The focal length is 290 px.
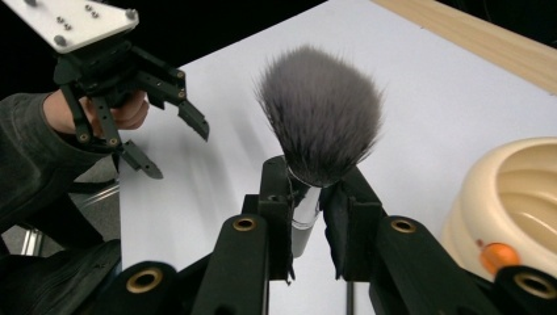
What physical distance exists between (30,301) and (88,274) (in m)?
0.063

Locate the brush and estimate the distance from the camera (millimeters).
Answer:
(322,114), 67 millimeters

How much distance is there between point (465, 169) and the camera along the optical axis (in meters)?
0.278

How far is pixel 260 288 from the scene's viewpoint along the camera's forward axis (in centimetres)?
5.1

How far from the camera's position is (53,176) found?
34.4 centimetres

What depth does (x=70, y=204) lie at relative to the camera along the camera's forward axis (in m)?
0.538

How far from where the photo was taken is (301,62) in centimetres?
7.2

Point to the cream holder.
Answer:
(505, 197)

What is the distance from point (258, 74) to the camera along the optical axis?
0.468m

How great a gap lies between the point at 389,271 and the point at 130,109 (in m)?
0.304

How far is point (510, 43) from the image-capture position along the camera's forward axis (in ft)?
1.324

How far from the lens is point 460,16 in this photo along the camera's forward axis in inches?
18.51

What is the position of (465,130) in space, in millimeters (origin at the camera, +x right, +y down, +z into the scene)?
(202, -29, 306)

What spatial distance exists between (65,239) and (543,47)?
2.765ft

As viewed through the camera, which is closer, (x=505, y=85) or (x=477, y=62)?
(x=505, y=85)

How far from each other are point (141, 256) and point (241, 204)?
0.123 meters

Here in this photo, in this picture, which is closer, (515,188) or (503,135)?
(515,188)

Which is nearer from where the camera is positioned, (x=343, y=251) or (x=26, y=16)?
(x=343, y=251)

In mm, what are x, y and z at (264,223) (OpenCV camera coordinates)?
(-3, 16, 70)
